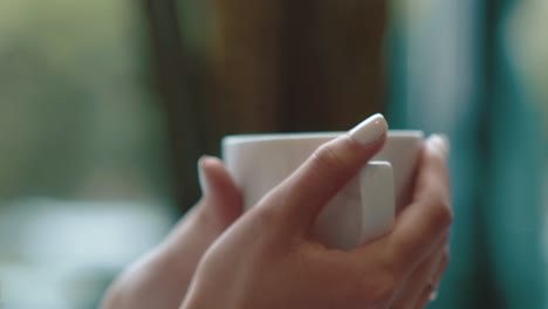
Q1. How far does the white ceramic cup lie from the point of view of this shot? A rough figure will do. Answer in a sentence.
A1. The camera depth at the white ceramic cup is 387 mm.

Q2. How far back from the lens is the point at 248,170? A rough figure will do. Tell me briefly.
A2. The camera depth at the point at 248,170 is 426 mm.

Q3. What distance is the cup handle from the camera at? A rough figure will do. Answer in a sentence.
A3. The cup handle lies at roughly 381 mm from the camera.

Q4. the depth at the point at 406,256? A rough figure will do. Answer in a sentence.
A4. The distance between the camera and the point at 406,256 comes out to 393 mm.

